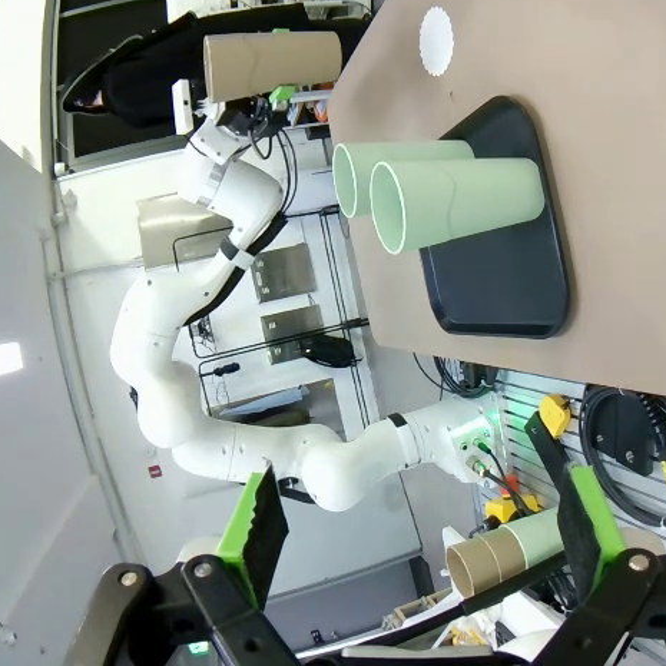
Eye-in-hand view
What gripper opening do I need for the mint green cup at pixel <427, 204>? Reply in plain English.

About 7.1 centimeters, judging by the image.

What is the real-world size of the mint green cup at pixel <427, 204> at its longest? Reply in plain English.

Around 17.0 centimeters long.

